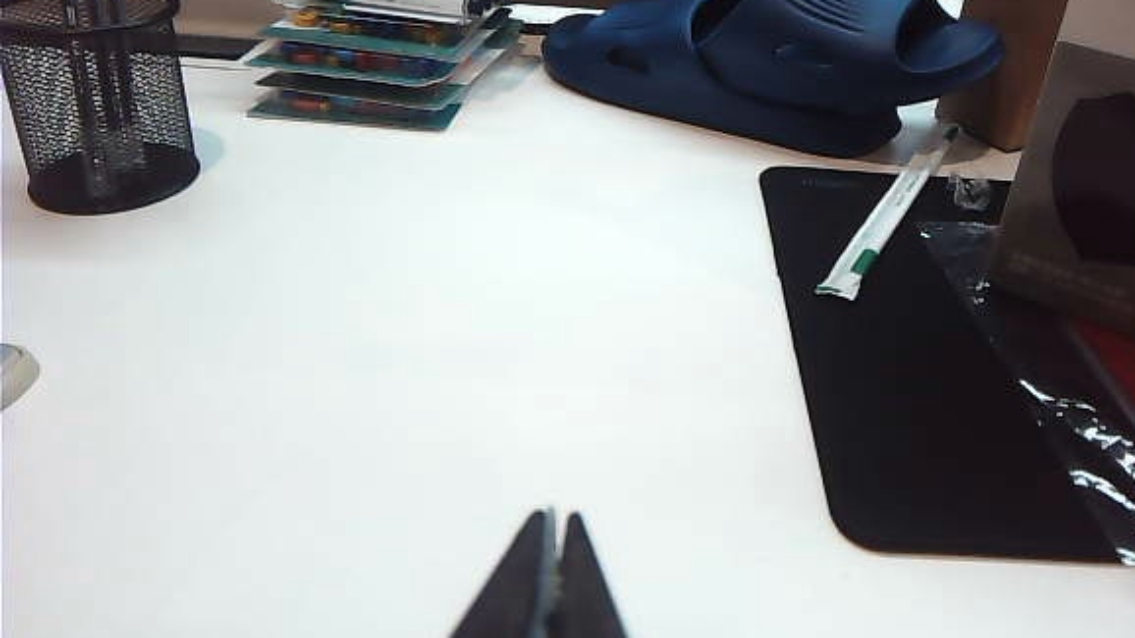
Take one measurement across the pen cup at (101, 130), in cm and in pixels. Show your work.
Real size: about 10.9 cm
Edges: (85, 7), (112, 211)
Size in the image = sqrt((112 - 85)^2 + (211 - 7)^2) = 206 px
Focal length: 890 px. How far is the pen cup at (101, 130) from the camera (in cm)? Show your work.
Depth = focal length * real size / size in the image = 890 * 10.9 / 206 = 47.1 cm
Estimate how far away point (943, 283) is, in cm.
43.7
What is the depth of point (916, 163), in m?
0.546
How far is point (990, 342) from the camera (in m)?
0.397
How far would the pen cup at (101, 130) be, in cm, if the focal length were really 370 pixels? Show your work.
Depth = focal length * real size / size in the image = 370 * 10.9 / 206 = 19.6 cm
